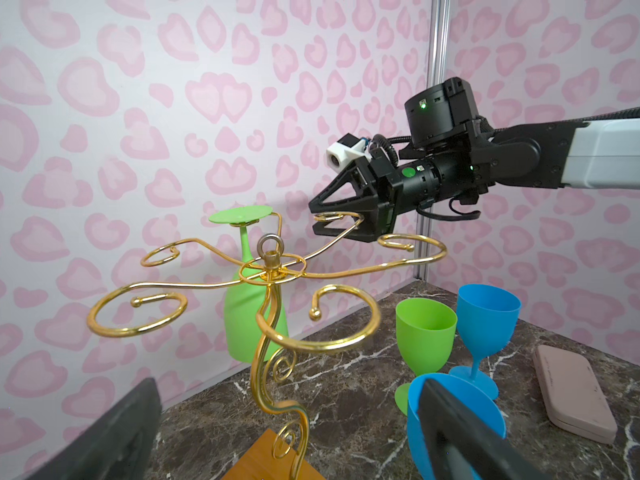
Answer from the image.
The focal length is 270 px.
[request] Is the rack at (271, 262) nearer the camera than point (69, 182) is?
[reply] Yes
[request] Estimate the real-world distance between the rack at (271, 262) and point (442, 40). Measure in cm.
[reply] 80.6cm
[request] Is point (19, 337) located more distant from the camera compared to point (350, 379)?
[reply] No
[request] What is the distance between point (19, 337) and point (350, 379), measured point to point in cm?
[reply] 53.8cm
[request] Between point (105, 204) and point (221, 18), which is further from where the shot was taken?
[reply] Point (221, 18)
